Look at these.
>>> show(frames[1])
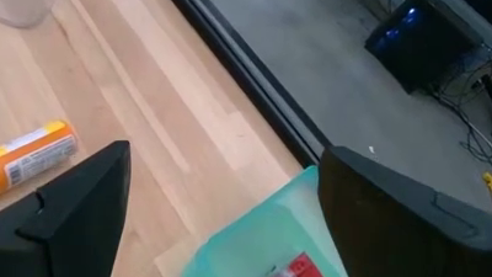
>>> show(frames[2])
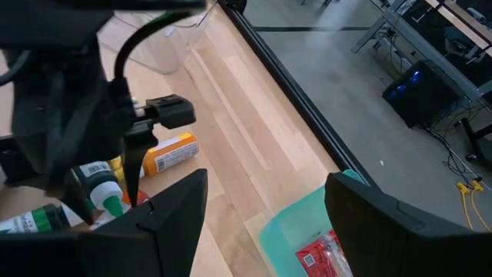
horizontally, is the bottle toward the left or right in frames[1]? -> left
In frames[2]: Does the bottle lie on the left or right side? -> left
